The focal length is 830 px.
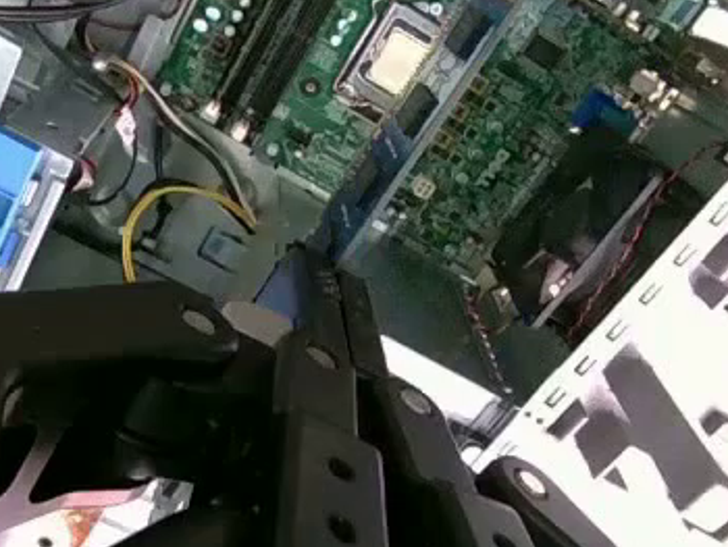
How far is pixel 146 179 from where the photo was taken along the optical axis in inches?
20.57

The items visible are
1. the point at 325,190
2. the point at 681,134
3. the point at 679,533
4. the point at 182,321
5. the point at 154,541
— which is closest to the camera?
the point at 154,541

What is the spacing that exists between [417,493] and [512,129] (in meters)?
0.44

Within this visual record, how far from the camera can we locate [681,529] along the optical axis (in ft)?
2.25

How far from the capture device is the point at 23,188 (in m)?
0.35

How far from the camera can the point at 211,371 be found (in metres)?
0.11

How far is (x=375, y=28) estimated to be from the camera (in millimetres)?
482

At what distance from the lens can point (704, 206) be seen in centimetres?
37.7

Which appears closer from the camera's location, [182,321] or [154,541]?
[154,541]

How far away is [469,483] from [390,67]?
0.40 meters

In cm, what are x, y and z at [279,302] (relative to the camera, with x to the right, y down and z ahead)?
(-1.6, 0.6, 15.5)

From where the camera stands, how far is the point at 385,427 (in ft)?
0.40

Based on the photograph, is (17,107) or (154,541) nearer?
(154,541)

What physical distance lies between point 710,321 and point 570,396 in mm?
224

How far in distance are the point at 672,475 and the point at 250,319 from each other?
44.8 cm

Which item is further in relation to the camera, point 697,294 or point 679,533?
point 679,533

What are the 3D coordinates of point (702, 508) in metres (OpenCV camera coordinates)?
(0.192, 0.135, 0.488)

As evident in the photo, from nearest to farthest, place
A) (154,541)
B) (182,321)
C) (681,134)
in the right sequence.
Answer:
(154,541)
(182,321)
(681,134)

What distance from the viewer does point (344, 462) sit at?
0.314 feet

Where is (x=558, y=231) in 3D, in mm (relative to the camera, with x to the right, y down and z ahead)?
(98, -20, 443)

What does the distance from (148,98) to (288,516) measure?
43.8 cm

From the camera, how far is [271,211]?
522mm

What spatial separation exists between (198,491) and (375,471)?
0.03m
